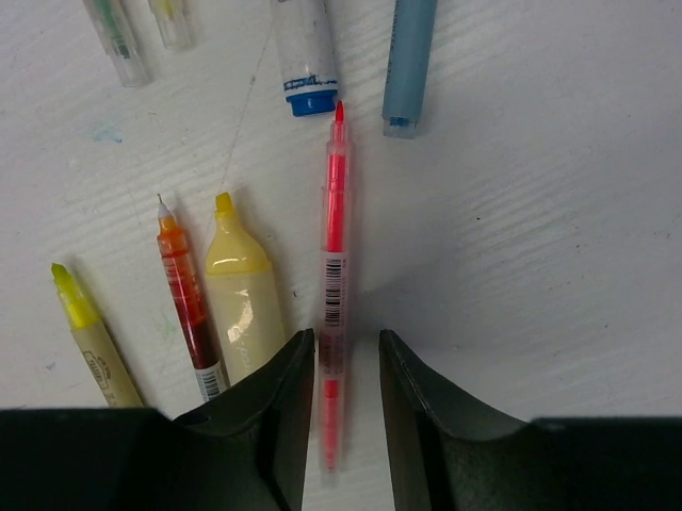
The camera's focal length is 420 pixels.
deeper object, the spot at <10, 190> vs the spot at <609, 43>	spot at <10, 190>
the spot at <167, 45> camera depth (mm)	130
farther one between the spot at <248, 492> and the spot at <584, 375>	spot at <584, 375>
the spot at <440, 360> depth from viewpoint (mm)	153
